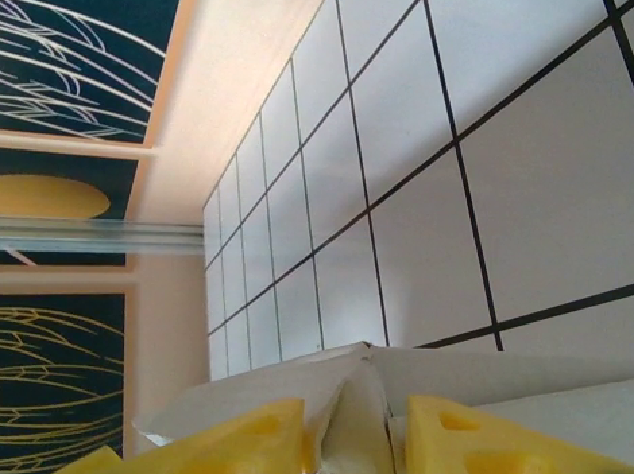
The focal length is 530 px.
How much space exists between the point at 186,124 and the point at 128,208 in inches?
10.65

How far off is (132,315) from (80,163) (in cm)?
28.0

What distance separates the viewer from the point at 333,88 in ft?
1.380

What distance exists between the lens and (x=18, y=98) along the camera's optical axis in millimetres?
546

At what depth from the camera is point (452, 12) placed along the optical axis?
0.285m

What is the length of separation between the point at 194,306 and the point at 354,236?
1.894ft

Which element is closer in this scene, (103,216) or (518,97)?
(518,97)

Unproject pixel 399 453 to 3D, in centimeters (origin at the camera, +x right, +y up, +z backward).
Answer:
(1.4, -3.7, -9.1)

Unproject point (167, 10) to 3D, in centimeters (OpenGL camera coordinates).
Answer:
(-12.3, 18.8, -44.4)

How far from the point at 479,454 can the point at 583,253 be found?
0.528 feet

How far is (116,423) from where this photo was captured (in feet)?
2.638

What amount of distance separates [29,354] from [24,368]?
0.063 ft

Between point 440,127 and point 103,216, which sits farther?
point 103,216

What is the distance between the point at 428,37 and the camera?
0.305 metres

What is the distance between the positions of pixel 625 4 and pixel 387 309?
21.2 cm

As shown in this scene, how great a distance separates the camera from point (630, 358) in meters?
0.184

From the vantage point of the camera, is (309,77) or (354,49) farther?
(309,77)

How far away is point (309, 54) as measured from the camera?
1.538 feet

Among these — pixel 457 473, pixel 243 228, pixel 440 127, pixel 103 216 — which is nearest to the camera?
pixel 457 473

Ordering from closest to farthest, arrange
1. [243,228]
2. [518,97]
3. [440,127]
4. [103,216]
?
[518,97] < [440,127] < [243,228] < [103,216]

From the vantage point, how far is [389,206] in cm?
34.1

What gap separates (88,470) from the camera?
0.290 meters

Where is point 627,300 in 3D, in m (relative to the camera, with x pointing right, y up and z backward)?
(0.113, -0.023, -0.186)
